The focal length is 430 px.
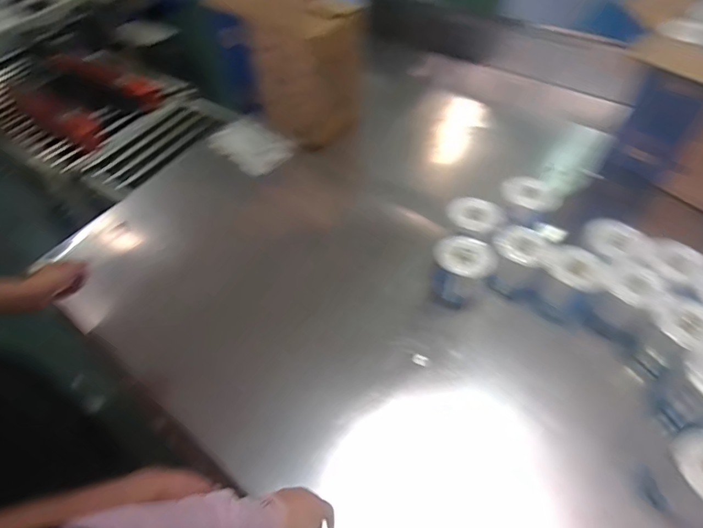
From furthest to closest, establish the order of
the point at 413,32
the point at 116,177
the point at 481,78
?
1. the point at 481,78
2. the point at 413,32
3. the point at 116,177

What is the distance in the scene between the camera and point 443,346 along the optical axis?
1.007 m

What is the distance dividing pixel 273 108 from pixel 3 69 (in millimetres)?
888

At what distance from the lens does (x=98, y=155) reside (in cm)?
163.8

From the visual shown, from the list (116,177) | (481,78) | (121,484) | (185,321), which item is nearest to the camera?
(121,484)

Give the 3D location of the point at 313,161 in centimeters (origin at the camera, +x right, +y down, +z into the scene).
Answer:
(-11.9, -31.2, 130.6)

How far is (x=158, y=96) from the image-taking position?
1821 millimetres

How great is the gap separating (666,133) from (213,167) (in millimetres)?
1233

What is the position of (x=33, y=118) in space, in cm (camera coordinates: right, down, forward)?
(-125.6, -57.4, 158.1)

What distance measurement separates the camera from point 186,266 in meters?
1.063

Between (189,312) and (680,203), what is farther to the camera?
(680,203)

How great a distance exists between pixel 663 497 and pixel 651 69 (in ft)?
3.119

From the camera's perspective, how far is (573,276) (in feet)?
2.900

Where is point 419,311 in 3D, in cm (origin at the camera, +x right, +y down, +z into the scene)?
(15.4, 11.1, 102.7)

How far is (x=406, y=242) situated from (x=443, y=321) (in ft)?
1.560

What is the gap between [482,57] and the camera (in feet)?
7.239

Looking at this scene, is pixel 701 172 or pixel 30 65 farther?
pixel 30 65

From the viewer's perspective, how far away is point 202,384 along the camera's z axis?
116.6 centimetres

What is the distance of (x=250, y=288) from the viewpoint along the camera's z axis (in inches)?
46.78

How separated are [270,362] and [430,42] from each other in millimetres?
1689

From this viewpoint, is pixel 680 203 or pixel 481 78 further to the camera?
pixel 481 78

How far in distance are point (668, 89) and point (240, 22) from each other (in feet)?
3.527

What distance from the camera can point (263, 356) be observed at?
1232mm
